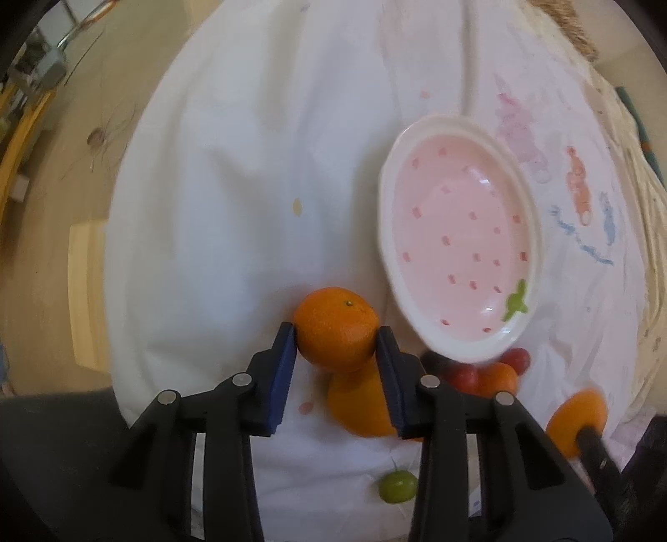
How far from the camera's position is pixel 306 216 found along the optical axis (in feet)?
0.477

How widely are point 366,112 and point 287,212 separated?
0.106m

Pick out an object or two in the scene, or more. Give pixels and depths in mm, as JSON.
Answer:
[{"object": "loose white cloth", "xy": [234, 200], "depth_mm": 131}]

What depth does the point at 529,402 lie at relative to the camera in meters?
0.199

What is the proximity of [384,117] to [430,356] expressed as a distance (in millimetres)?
188

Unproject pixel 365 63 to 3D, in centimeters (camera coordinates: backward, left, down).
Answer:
(-17.2, -2.7, -17.9)

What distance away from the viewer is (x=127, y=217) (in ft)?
0.455

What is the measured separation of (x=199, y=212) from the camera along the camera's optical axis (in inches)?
4.95

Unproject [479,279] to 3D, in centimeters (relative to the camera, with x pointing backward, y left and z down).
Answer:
(-20.4, -12.8, 1.1)

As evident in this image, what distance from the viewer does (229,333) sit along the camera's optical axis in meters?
0.132

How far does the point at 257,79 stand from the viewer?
0.135 m

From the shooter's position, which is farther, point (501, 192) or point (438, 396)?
point (501, 192)

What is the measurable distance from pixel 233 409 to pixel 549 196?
0.364 metres

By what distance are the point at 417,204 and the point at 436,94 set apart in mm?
129

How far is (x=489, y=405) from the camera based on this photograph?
6.4 cm

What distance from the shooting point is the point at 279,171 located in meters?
0.136

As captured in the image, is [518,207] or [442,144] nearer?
[442,144]

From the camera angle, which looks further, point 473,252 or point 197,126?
point 473,252
